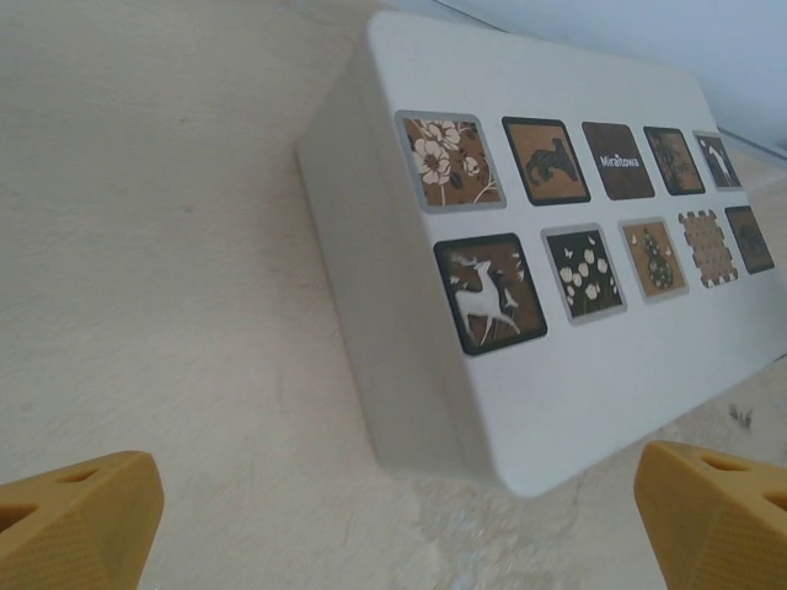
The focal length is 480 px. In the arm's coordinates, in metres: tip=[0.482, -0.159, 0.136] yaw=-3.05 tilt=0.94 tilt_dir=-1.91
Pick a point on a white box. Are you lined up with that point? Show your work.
White box: at (578, 370)
Spot straight below the gripper: (244, 469)
Offset right in the image ≈ 0.094 m
Offset up in the image ≈ 0.035 m
Image right, in the arm's axes = (cos(yaw), sin(yaw)) = (cos(-3.05), sin(-3.05)) = (-0.996, -0.091)
Image up, in the arm's axes = (-sin(yaw), cos(yaw)) = (0.091, -0.996)
Move = offset right × image right + offset up × image up = 0.094 × (-0.996, -0.091) + 0.035 × (0.091, -0.996) = (-0.090, -0.043) m
Target = tip + move = (0.482, -0.159) + (-0.090, -0.043) = (0.392, -0.202) m
Length of the move = √((-0.090)² + (-0.043)²) = 0.100 m
Lined up (within 0.02 m)? 0.100 ≥ 0.02, so no
